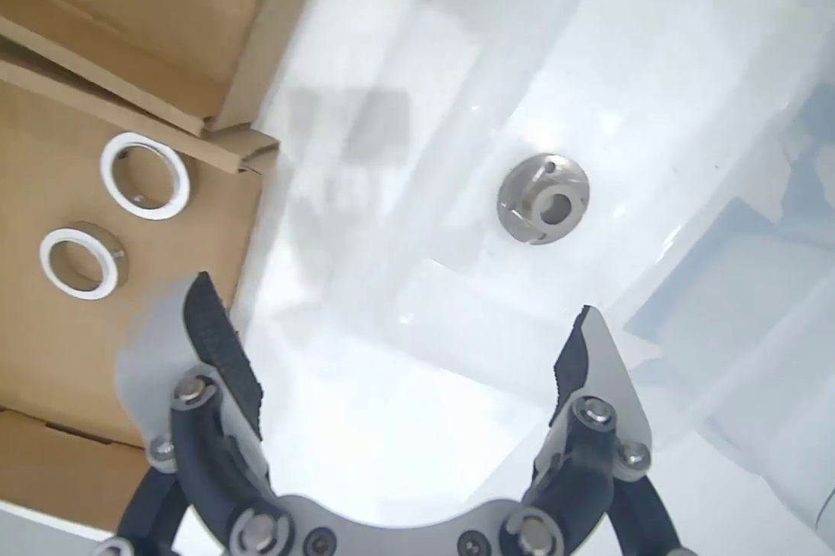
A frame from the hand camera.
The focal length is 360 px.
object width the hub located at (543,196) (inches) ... 2.3
